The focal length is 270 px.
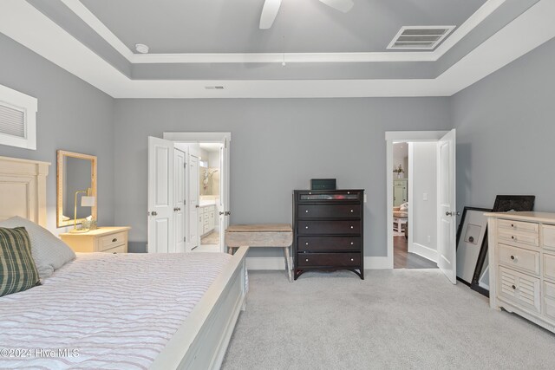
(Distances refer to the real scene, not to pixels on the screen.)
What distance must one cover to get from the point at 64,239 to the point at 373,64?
412 centimetres

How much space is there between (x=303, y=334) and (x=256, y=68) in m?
2.97

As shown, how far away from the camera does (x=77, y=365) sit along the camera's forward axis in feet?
2.92

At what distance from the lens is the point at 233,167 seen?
4.11m

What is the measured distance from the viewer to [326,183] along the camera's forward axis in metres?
3.83

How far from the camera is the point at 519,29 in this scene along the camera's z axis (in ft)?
7.88

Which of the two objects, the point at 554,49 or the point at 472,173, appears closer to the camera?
the point at 554,49

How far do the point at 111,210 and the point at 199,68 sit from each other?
2436mm

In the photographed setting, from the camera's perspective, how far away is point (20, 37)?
2465mm

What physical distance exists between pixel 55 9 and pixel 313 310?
3.57 meters

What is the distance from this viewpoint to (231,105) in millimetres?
4121

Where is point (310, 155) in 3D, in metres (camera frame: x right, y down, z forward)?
(0.50, -0.45, 4.11)

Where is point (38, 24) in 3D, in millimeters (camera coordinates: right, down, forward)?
(-2017, -1355, 2295)

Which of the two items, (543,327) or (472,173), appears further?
(472,173)

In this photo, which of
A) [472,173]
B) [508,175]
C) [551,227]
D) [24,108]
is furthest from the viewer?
[472,173]

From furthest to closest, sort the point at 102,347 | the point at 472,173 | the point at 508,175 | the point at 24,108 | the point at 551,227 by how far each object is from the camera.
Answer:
the point at 472,173 > the point at 508,175 > the point at 24,108 > the point at 551,227 > the point at 102,347

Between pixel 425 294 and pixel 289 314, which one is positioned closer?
pixel 289 314

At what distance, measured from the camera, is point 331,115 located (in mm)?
4102

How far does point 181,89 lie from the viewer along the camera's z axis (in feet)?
12.4

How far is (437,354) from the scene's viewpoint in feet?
6.57

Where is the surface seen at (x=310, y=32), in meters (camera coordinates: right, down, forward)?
(0.36, -1.64, 2.92)

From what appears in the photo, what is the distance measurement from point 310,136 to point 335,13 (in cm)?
176

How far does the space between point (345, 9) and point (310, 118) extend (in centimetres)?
208
